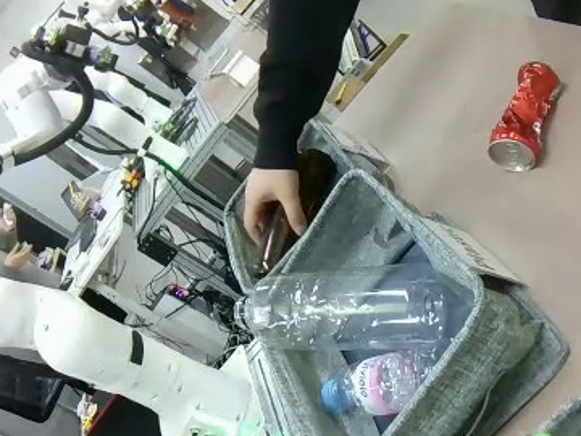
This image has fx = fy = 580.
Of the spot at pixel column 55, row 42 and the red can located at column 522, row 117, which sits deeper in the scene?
the spot at pixel column 55, row 42
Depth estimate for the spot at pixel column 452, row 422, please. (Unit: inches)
16.2 inches
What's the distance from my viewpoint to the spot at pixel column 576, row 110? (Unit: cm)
56.8 centimeters
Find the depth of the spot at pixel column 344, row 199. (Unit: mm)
632 millimeters
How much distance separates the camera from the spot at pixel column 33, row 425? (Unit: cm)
404.1 centimeters
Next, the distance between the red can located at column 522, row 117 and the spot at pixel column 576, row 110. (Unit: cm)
6.4 centimeters
